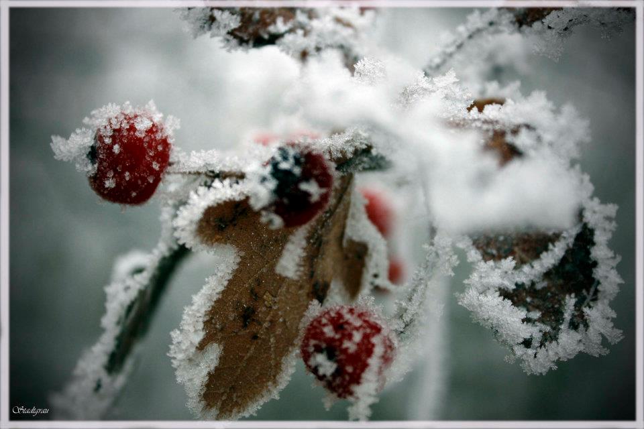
**Question:** Any idea how far the frost-covered leaf @ (259, 299) is from pixel (523, 166)? In cm, please. Tell me briefly.
**Answer:** Between the frost-covered leaf @ (259, 299) and pixel (523, 166), the distance is 4.0 cm.

**Question:** Depth reading at the frost-covered leaf @ (259, 299)? In cm, please. Tell me briefly.
**Answer:** The frost-covered leaf @ (259, 299) appears at a camera distance of 6.6 cm.

**Question:** From this vantage point, how far off is pixel (529, 202)? In cm, please. Tell me briefly.
**Answer:** The distance from the camera to pixel (529, 202) is 7.6 cm.

**Question:** How far does the camera sit from pixel (424, 139)? In cm, please. Tell me briefly.
**Answer:** The z-distance from the camera to pixel (424, 139) is 7.0 cm.

